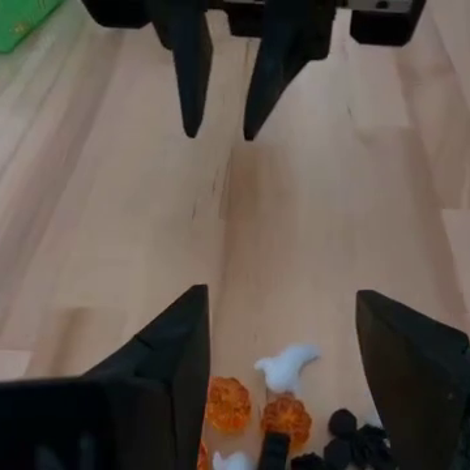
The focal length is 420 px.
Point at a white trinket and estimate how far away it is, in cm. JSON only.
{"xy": [285, 370], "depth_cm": 20.2}
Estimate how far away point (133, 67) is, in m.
0.370
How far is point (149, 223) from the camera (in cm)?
26.8
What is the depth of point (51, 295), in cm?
23.8
